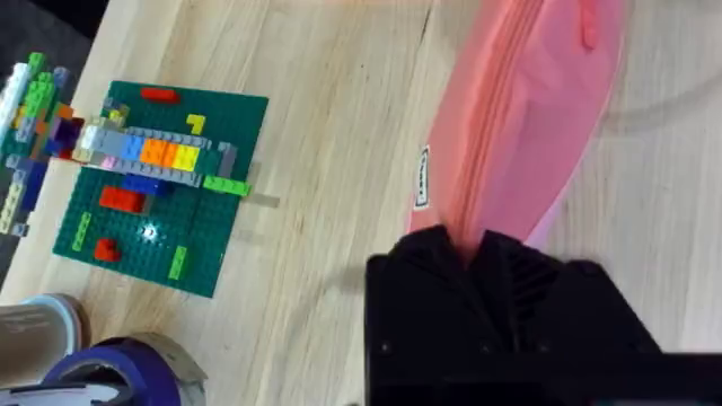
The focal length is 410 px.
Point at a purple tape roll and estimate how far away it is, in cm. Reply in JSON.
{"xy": [124, 355], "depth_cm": 25.6}
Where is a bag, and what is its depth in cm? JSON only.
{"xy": [477, 178], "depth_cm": 18.6}
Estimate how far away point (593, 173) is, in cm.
25.6
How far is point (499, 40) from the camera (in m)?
0.19
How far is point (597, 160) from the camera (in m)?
0.26
